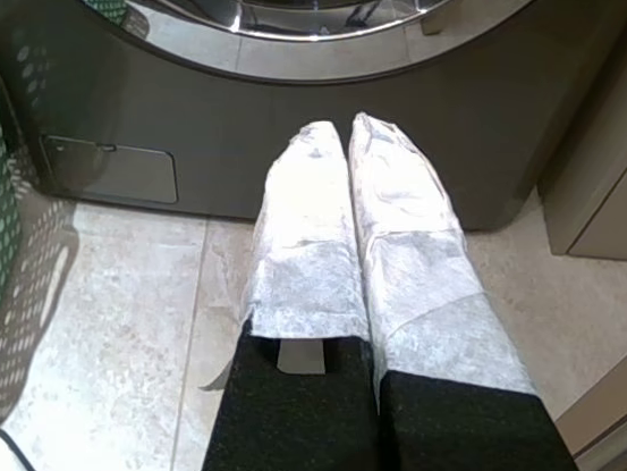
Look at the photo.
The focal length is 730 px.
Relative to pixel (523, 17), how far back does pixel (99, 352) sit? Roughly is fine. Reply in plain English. The depth of pixel (99, 352) exceeds that of pixel (523, 17) by 22 centimetres.
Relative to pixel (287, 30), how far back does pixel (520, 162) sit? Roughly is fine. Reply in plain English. The depth of pixel (520, 162) exceeds that of pixel (287, 30) by 19 centimetres.
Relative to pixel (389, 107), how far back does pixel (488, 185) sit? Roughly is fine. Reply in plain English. The depth of pixel (488, 185) exceeds that of pixel (389, 107) by 12 centimetres.
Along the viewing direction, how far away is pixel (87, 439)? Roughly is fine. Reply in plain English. Pixel (87, 439) lies at roughly 82 centimetres from the camera.
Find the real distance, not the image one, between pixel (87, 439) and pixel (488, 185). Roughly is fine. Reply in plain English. A straight line from pixel (87, 439) to pixel (488, 185) would be 55 centimetres long.
